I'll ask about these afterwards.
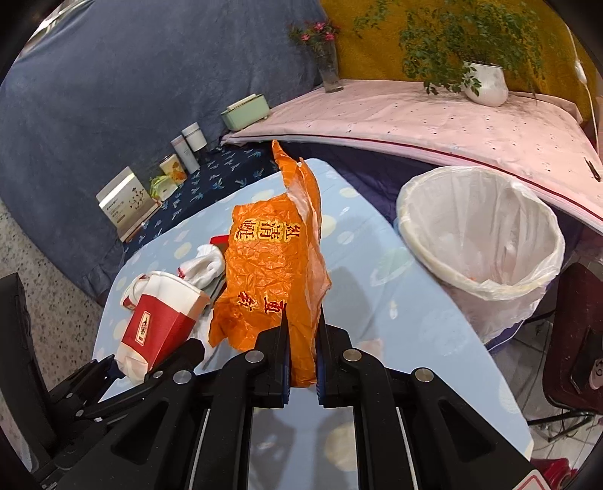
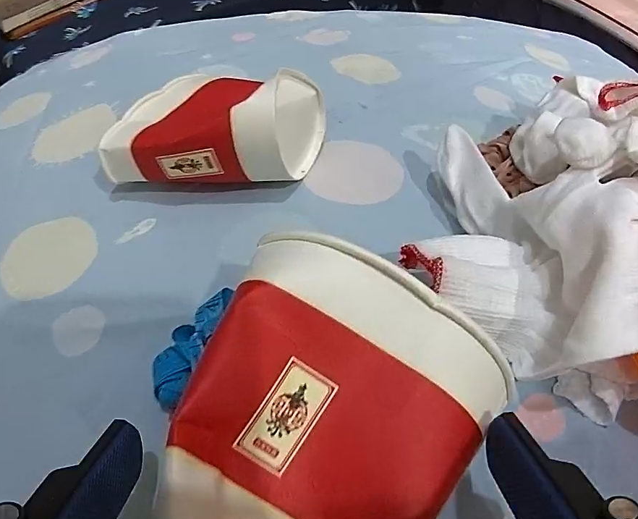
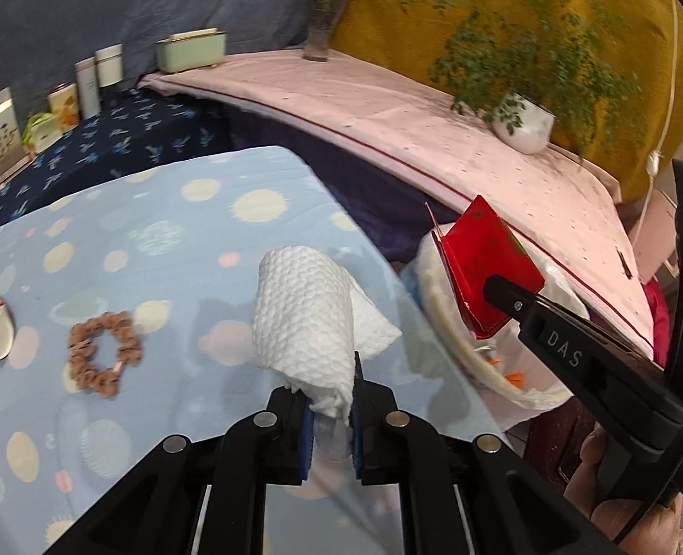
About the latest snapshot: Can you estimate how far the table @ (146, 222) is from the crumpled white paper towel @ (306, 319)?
29.0 centimeters
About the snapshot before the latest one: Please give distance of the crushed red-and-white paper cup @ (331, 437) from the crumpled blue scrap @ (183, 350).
5.5 centimeters
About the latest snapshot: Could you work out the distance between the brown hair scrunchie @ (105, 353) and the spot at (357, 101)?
63.4 centimeters
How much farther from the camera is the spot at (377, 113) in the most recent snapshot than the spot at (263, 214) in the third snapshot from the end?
34.3 centimeters
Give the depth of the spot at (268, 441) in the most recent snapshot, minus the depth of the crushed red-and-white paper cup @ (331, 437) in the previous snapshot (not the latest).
-3.4 centimeters
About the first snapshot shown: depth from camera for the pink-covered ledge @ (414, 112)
47.9 centimeters
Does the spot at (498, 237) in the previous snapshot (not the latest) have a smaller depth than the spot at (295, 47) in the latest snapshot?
yes
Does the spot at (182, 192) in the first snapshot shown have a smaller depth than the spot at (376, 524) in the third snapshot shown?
no
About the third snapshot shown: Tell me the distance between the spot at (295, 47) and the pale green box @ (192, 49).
57.6 centimeters
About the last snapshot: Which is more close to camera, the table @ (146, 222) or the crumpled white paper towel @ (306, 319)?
the crumpled white paper towel
